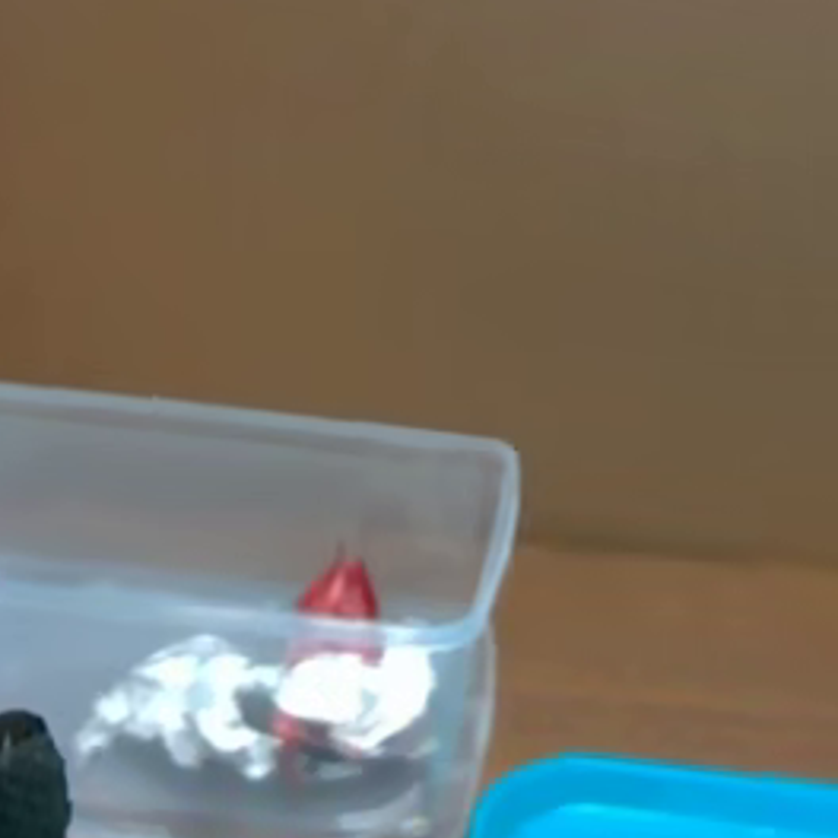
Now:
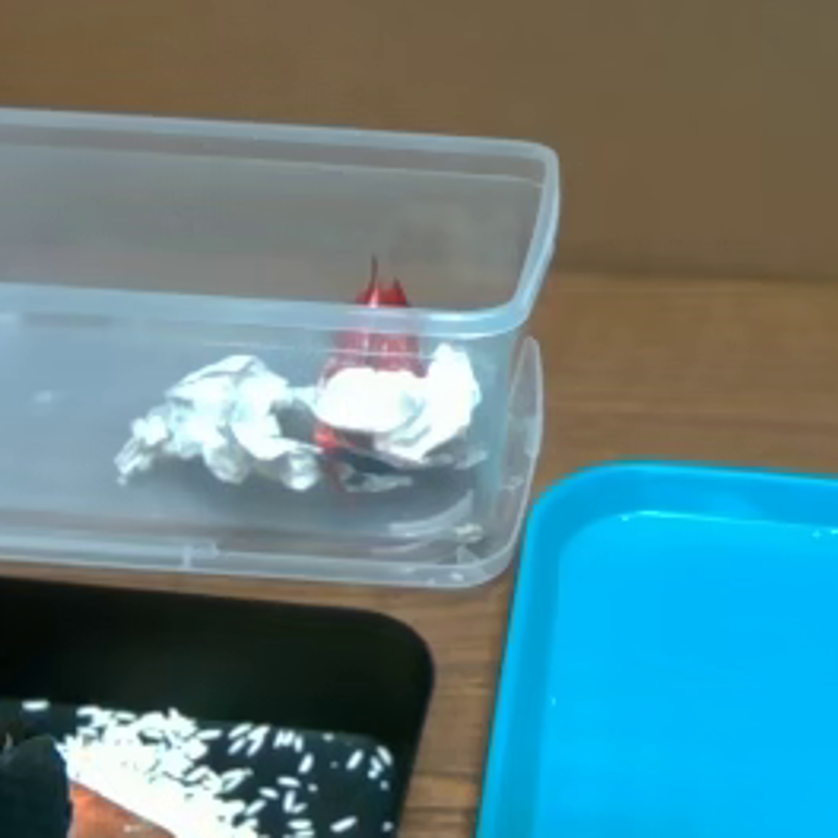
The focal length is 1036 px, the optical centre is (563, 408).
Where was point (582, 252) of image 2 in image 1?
[541, 523]
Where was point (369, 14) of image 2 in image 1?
[352, 304]
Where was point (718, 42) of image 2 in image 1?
[668, 344]
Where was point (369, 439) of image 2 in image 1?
[326, 729]
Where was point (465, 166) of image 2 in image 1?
[431, 459]
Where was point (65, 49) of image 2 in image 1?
[66, 317]
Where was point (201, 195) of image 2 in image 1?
[182, 471]
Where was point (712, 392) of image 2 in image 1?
[655, 675]
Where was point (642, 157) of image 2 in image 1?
[596, 440]
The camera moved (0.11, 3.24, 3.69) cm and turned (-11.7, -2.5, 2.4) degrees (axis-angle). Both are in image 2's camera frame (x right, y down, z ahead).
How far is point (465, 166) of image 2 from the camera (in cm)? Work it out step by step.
Same point in image 1: (431, 459)
Lens distortion: small
Corrected for the turn = (431, 459) rotated by (11.7, 2.5, -2.4) degrees = (474, 251)
Parallax in y = 251 - 166 = 85 px
Pixels from centre = 251 - 408 = -157 px
Depth = (focal length * move down - pixels from centre * move ahead) / parallax = (1036 * 3.24 - (-157) * 3.69) / 85 = (3356.64 - (-579.33)) / 85 = 3935.97 / 85 = 46.3 cm
